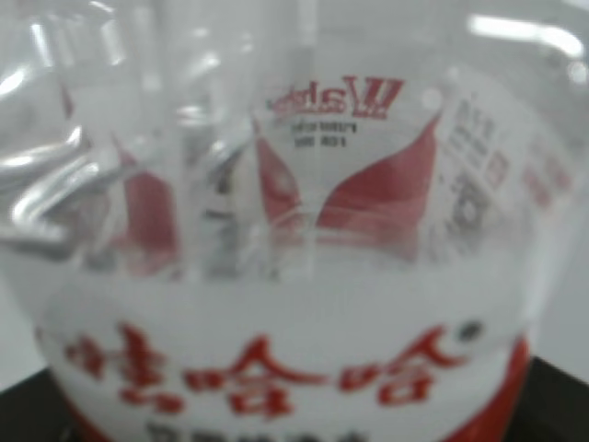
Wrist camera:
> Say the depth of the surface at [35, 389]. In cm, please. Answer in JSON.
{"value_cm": 6.9}
